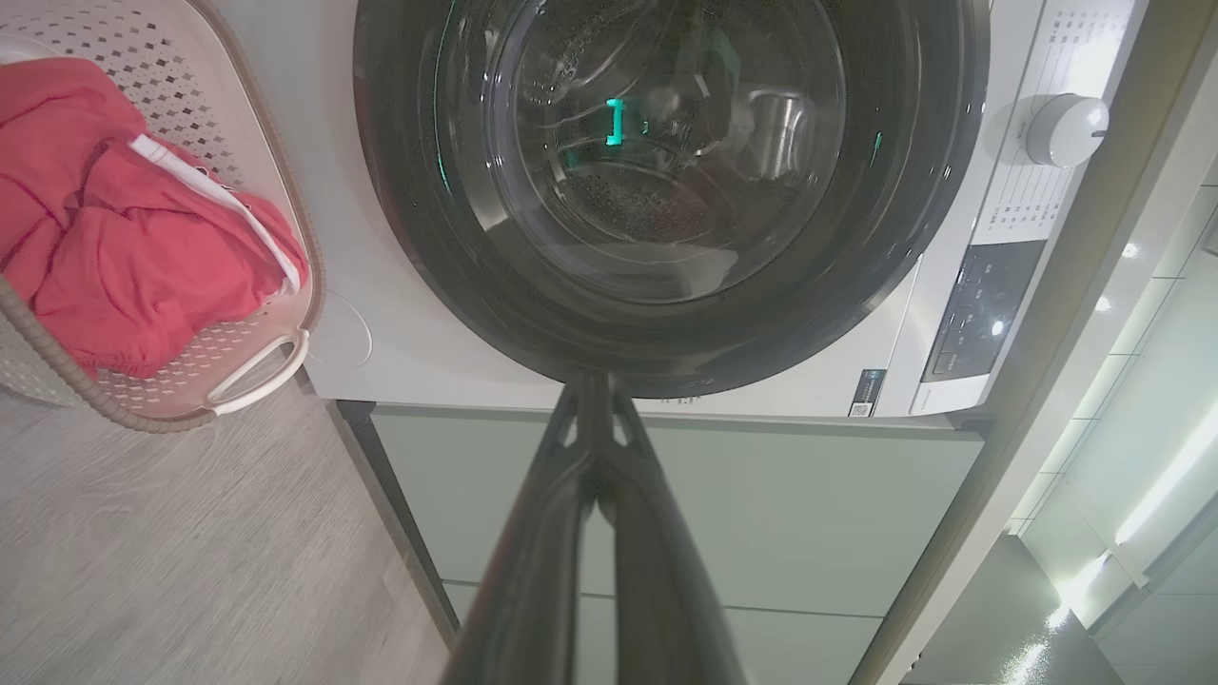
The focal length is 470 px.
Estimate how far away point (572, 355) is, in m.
0.493
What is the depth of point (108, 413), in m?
0.278
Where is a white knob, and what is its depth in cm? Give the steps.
Position in the image: (1068, 129)
Edge pixels: (1060, 166), (1075, 94)
Apparent span = √((1075 − 1060)² + (166 − 94)²) = 74 px
Real span ≈ 5.5 cm
Depth = focal length × real span ÷ apparent span = 470 × 5.5 ÷ 74 = 34.9 cm
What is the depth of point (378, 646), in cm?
83.1
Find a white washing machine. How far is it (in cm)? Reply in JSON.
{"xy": [907, 353], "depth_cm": 49.5}
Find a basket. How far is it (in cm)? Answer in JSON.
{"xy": [158, 41], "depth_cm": 34.4}
